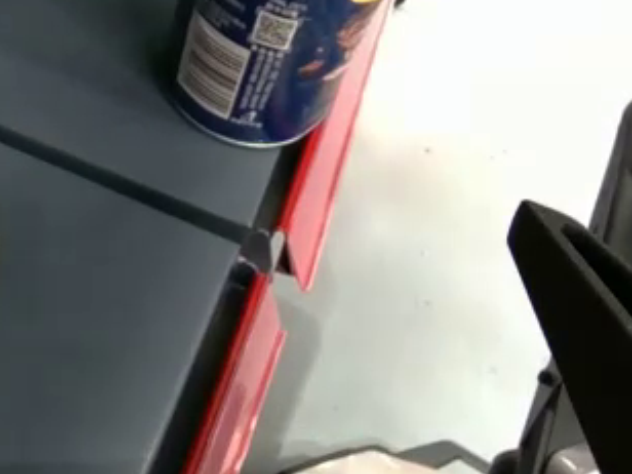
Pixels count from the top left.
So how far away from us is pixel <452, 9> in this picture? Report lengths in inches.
roughly 62.3 inches
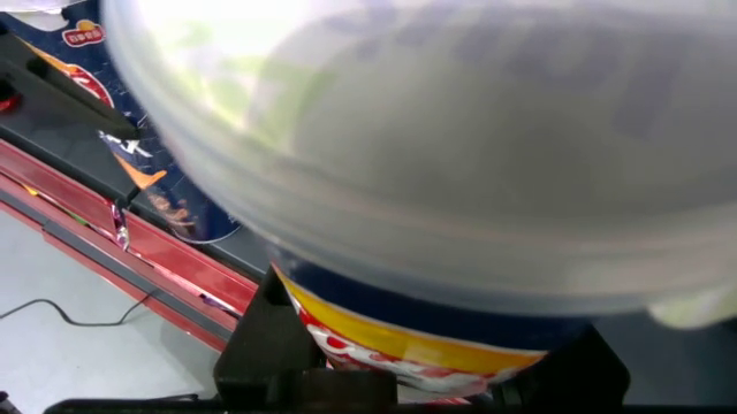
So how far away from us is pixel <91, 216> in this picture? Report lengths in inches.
roughly 12.9 inches
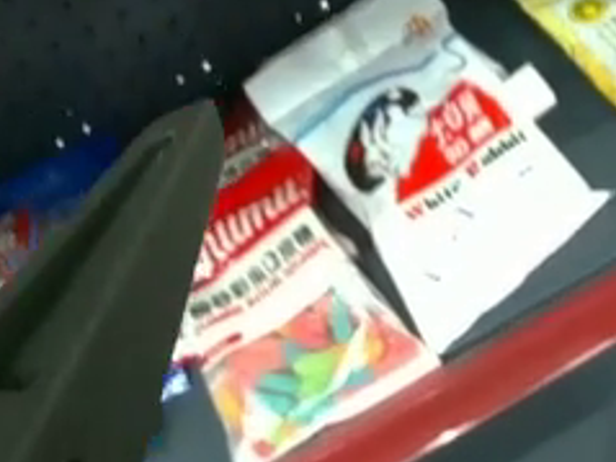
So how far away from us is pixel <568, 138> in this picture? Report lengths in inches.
roughly 20.4 inches
